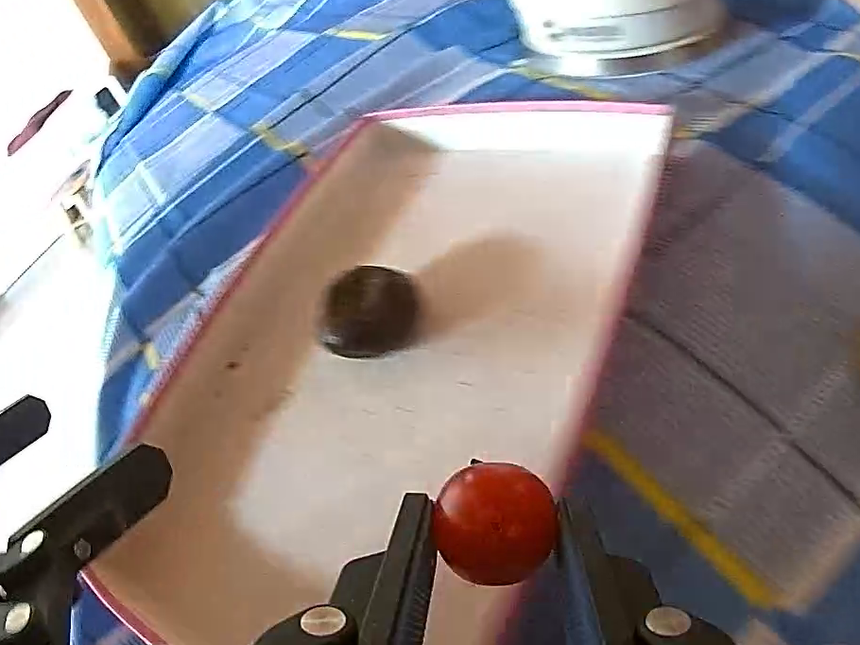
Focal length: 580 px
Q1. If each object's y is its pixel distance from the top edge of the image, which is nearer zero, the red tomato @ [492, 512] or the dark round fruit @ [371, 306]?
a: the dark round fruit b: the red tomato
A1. a

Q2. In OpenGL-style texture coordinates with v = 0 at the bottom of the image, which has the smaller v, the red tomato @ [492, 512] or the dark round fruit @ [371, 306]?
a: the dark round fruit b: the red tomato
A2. b

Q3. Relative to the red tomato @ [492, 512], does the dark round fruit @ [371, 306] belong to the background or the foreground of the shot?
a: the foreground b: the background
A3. b

